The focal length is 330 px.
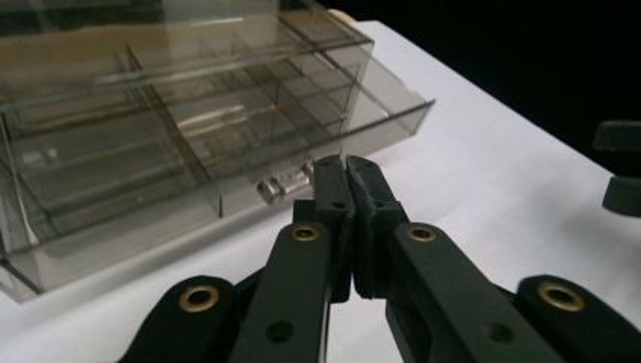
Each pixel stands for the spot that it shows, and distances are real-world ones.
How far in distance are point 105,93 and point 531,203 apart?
0.350 m

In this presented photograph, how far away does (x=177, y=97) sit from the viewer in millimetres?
180

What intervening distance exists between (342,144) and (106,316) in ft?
0.532

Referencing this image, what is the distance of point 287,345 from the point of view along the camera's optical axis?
4.8cm

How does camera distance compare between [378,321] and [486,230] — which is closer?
[378,321]

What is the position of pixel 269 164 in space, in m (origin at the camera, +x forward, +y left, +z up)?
(0.150, 0.023, 0.008)

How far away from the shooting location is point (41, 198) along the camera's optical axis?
0.545 feet

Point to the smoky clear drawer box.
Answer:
(174, 120)

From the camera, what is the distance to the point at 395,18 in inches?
47.44

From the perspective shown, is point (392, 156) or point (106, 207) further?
point (392, 156)

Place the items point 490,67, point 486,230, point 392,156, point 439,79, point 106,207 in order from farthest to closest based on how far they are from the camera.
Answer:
point 490,67, point 439,79, point 392,156, point 486,230, point 106,207

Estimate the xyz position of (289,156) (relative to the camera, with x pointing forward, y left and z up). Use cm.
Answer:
(15.5, 1.5, 1.2)

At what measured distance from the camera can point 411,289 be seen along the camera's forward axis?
2.59 inches

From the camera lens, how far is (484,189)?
31.5 cm

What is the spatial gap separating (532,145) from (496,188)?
0.362ft

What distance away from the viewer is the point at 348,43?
0.228m

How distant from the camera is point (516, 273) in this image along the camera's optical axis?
0.840 ft
